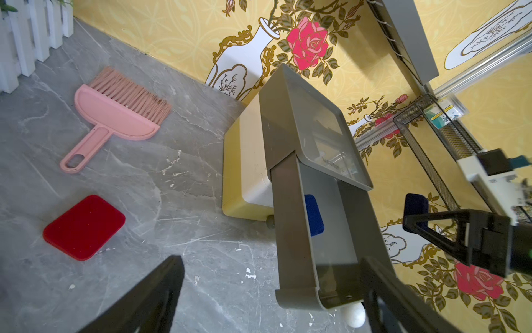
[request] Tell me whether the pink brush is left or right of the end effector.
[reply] left
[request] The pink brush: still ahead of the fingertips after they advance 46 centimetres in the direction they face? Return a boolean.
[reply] false
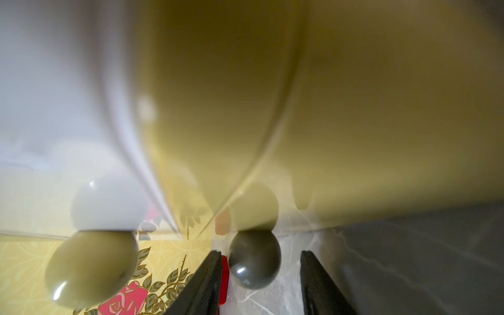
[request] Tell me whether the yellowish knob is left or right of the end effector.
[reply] left
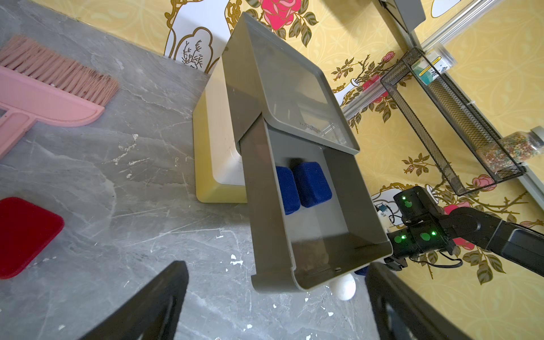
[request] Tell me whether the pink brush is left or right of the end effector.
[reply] left
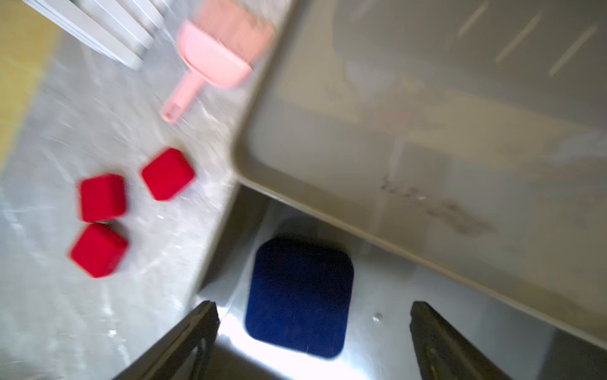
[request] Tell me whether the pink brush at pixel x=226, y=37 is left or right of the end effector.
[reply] left
